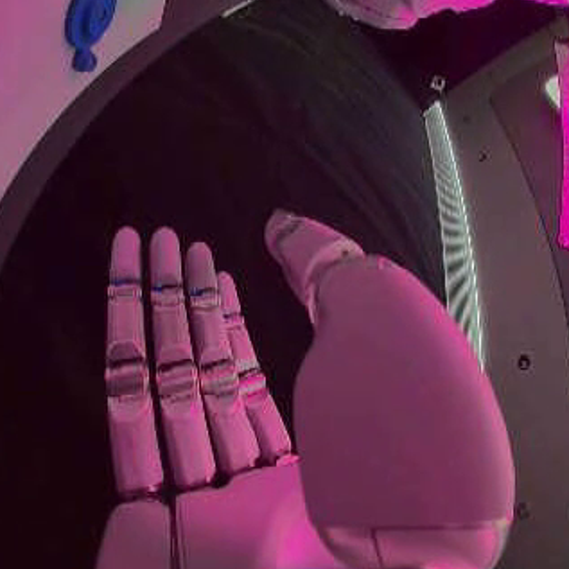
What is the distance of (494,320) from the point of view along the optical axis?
119.5 cm

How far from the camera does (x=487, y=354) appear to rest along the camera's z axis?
1.173 m

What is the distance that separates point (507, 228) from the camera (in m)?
1.263

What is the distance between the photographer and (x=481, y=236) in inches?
56.06

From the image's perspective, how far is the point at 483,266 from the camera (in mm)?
1356

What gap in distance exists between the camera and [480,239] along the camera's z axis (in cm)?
142.6

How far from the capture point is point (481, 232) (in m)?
1.427

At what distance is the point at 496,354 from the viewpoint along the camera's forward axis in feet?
3.689

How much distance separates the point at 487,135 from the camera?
4.988 feet
